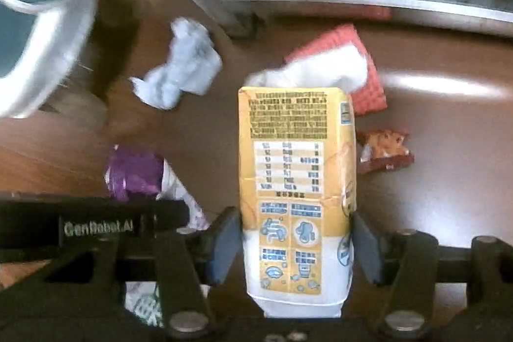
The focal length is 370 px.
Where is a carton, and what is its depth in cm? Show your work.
Pixel: (299, 189)
Opposite edges: (239, 202), (356, 201)
Apparent size = √((356 − 239)² + (202 − 201)²) = 117 px
Real size ≈ 4.3 cm
Distance = focal length × real size ÷ apparent size = 370 × 4.3 ÷ 117 = 13.6 cm
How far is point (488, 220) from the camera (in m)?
0.340
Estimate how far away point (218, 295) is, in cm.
37.0
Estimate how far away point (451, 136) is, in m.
0.366
